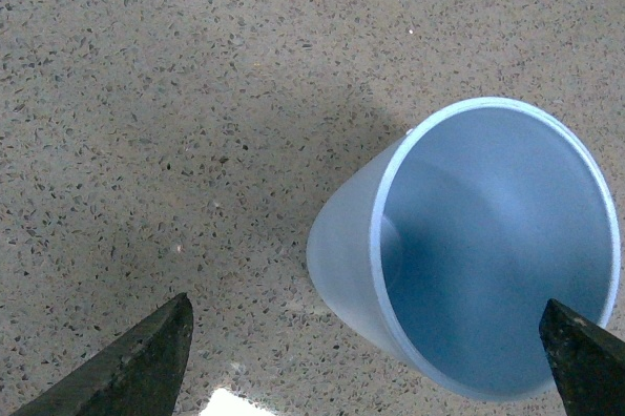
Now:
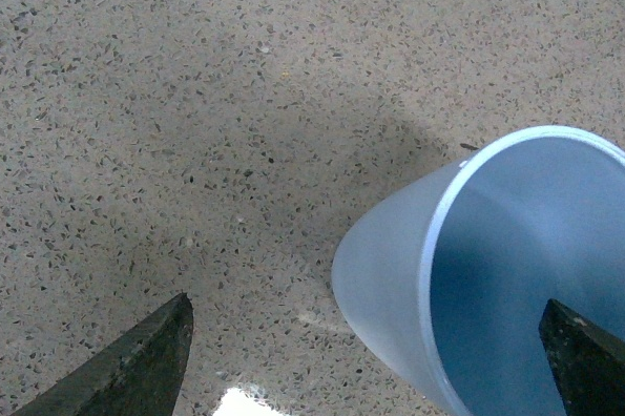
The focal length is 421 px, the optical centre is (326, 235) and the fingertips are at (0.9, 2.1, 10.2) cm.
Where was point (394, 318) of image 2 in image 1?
[359, 292]
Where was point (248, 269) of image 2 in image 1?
[226, 251]
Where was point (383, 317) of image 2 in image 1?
[351, 292]
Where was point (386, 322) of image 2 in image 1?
[354, 297]
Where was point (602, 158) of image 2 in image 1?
[539, 127]
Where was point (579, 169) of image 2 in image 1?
[520, 140]
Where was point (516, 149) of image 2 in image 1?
[457, 121]
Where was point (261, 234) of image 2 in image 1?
[237, 218]
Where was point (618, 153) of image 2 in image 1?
[553, 122]
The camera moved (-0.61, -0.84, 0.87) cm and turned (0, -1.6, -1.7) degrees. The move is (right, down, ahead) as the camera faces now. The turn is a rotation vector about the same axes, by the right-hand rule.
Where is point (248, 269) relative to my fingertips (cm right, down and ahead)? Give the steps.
Same point in image 1: (226, 251)
Lens distortion: small
Without the rotation = (226, 251) rotated by (0, 1.6, 1.7) degrees = (238, 248)
Shift in y = 248 - 269 = -21 px
Pixels from centre = 248 - 235 = 13 px
Depth = (focal length × move down - pixels from centre × move ahead) / shift = (421 × (-0.84) - 13 × 0.87) / (-21) = (-353.64 - 11.31) / (-21) = -364.95 / (-21) = 17.4 cm
Right of the camera = (x - centre x) × depth / focal length = (248 - 326) × 17.4 / 421 = -3.2 cm
Down from the camera = (y - centre y) × depth / focal length = (269 - 235) × 17.4 / 421 = 1.4 cm
From the fingertips = (right, down, depth) - fingertips = (-3.2, 1.4, 17.4) - (0.9, 2.1, 10.2) = (-4.1, -0.7, 7.2) cm
Would closing now pinch that exact spot? no
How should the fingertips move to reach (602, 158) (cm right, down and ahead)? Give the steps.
Same point in image 1: (539, 127)
Lens distortion: small
Without the rotation = (539, 127) rotated by (0, 1.6, 1.7) degrees = (557, 132)
Shift in x = 557 - 602 = -45 px
Pixels from centre = 557 - 326 = 231 px
Depth = (focal length × move right - pixels from centre × move ahead) / shift = (421 × (-0.61) - 231 × 0.87) / (-45) = (-256.81 - 200.97) / (-45) = -457.78 / (-45) = 10.2 cm
Right of the camera = (x - centre x) × depth / focal length = (602 - 326) × 10.2 / 421 = 6.7 cm
Down from the camera = (y - centre y) × depth / focal length = (158 - 235) × 10.2 / 421 = -1.9 cm
From the fingertips = (right, down, depth) - fingertips = (6.7, -1.9, 10.2) - (0.9, 2.1, 10.2) = (5.8, -4.0, 0.0) cm
Would closing now pinch that exact spot? no
